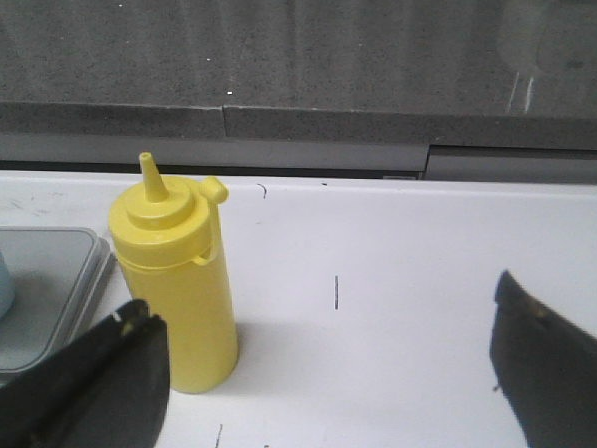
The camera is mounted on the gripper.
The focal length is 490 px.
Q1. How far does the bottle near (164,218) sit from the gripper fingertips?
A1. 17.7 cm

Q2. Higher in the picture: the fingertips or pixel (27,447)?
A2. the fingertips

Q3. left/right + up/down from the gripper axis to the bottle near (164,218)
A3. left by 8.7 cm; down by 3.5 cm

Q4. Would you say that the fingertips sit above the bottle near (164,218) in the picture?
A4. no

